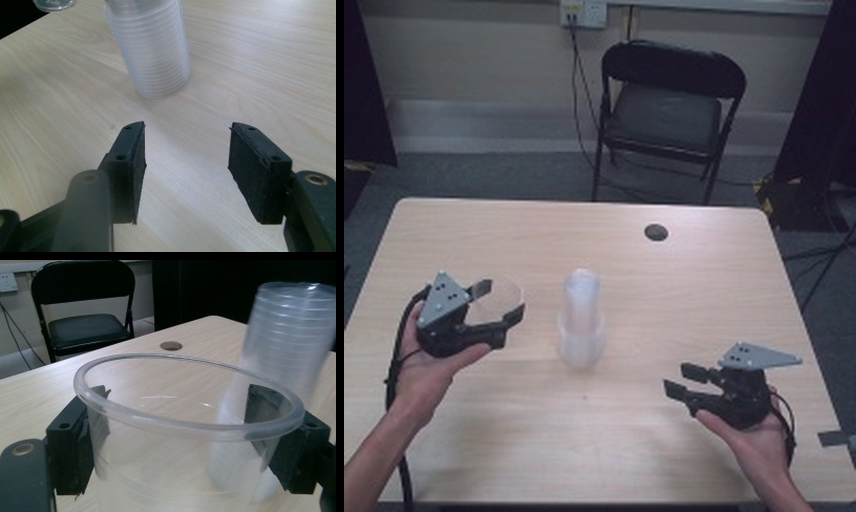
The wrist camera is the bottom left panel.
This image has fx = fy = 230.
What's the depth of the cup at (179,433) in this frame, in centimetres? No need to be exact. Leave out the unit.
6
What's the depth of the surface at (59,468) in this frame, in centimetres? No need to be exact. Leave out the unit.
7
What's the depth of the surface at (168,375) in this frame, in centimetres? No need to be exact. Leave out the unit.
14
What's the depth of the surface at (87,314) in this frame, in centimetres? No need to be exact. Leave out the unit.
145
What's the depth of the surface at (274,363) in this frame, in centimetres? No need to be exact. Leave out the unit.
15
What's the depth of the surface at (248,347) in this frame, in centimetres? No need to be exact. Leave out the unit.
16
